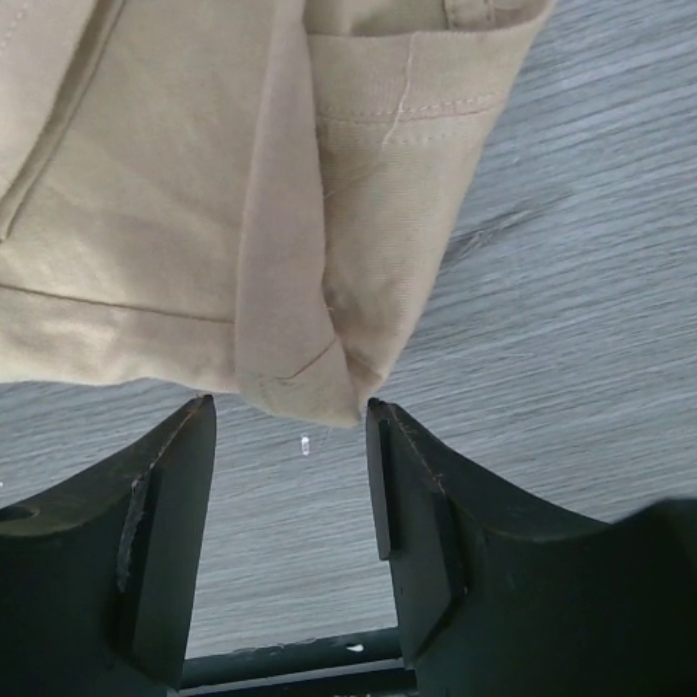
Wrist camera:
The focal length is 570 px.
Operator: The tan cloth at (202, 195) is on the left or the right of the end effector?
A: left B: right
Robot: A: left
